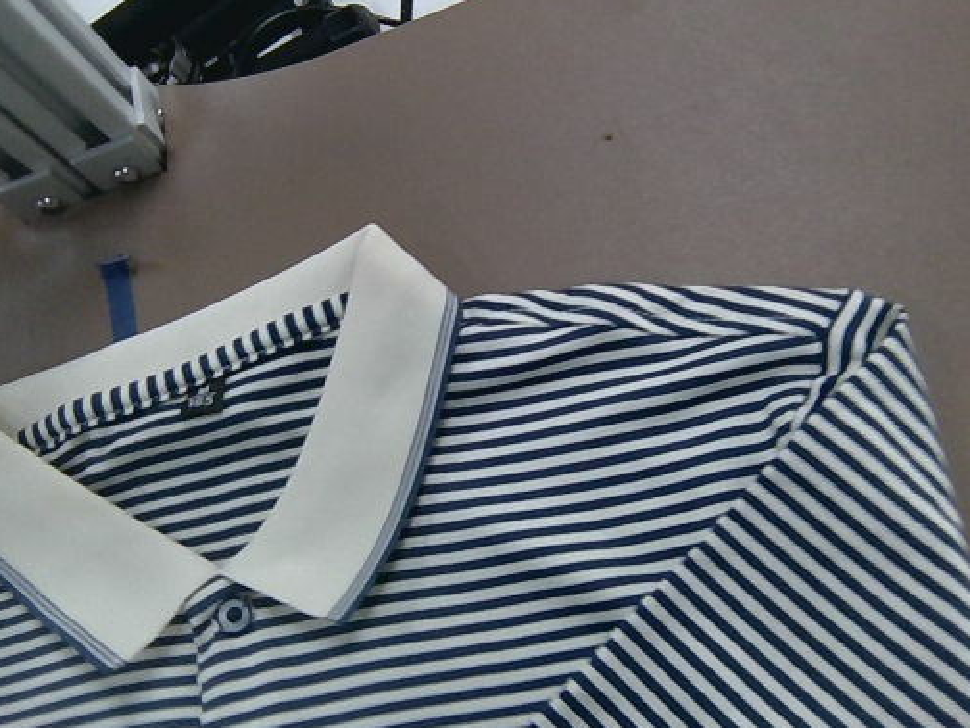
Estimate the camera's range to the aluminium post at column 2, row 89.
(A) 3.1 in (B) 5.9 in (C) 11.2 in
C
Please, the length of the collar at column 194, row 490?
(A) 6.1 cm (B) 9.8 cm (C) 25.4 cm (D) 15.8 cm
D
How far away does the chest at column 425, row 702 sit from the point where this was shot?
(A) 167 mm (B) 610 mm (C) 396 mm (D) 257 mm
D
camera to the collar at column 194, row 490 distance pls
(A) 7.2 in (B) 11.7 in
B
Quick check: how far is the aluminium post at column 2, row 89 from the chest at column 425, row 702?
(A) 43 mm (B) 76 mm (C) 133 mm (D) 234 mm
D
